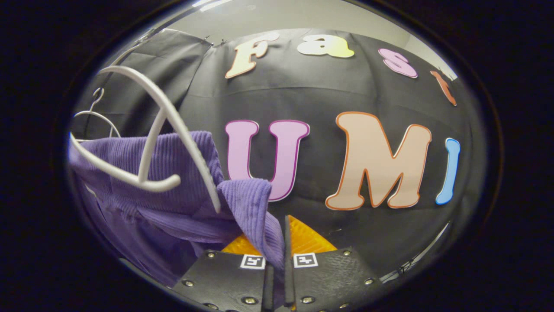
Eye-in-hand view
more remote of the spot at pixel (185, 109) and the spot at pixel (284, 192)	the spot at pixel (185, 109)
the spot at pixel (236, 126) range from camera	48 cm
the spot at pixel (257, 225) observed depth	8 cm
closer one (the spot at pixel (294, 206), the spot at pixel (243, 174))	the spot at pixel (294, 206)
the spot at pixel (284, 192) to the spot at pixel (294, 206) dist	6 cm
